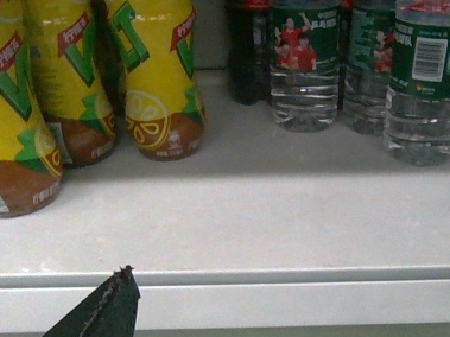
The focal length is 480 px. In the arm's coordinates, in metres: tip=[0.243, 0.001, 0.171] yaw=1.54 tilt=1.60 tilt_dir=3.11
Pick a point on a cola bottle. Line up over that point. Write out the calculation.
Cola bottle: pixel (248, 7)
Going straight down, the gripper lands: below the image
Error right in the image ≈ -0.041 m
Error up in the image ≈ 0.399 m
Image right, in the arm's axes = (cos(yaw), sin(yaw)) = (cos(1.54), sin(1.54)) = (0.031, 1.000)
Image up, in the arm's axes = (-sin(yaw), cos(yaw)) = (-1.000, 0.031)
Move = error right · image right + error up · image up = -0.041 · (0.031, 1.000) + 0.399 · (-1.000, 0.031) = (-0.400, -0.029) m
Target = tip + move = (0.243, 0.001) + (-0.400, -0.029) = (-0.157, -0.028) m
Distance to move = √((-0.400)² + (-0.029)²) = 0.401 m
Already lined up (within 0.02 m)? 0.401 ≥ 0.02, so no
